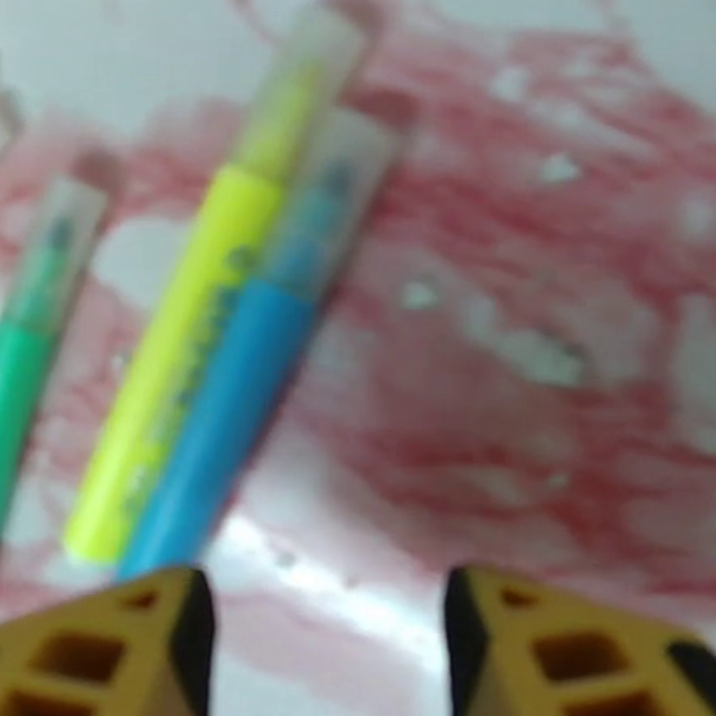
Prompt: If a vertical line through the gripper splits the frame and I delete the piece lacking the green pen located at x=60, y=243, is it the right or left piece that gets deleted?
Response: Right

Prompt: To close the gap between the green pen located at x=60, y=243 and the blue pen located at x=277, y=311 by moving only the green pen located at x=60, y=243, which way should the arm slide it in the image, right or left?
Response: Right

